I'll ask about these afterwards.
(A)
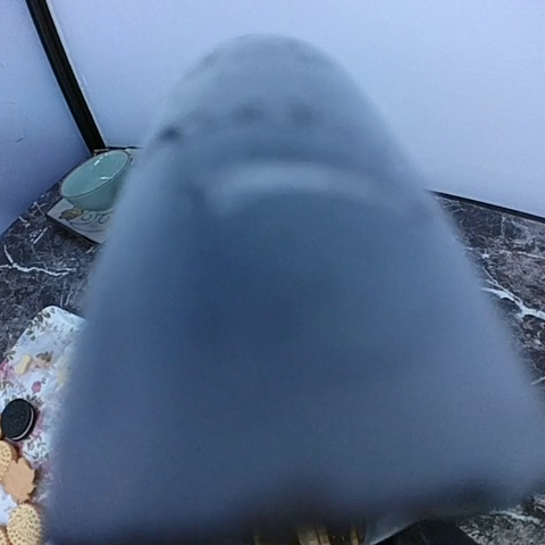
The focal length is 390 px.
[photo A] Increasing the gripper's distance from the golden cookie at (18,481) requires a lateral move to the right.
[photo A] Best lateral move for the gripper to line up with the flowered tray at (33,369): left.
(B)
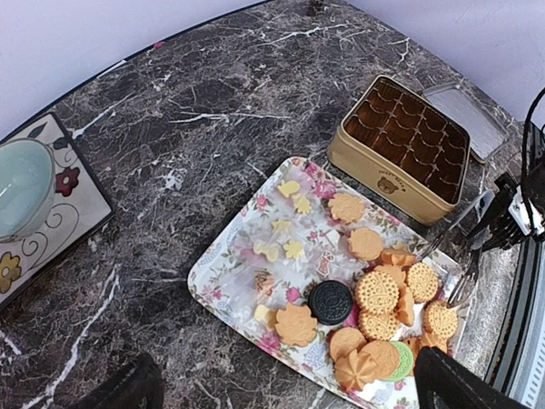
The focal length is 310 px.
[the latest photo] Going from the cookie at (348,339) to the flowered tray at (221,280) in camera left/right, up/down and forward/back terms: 126 mm left, 60 mm up and 11 mm forward.
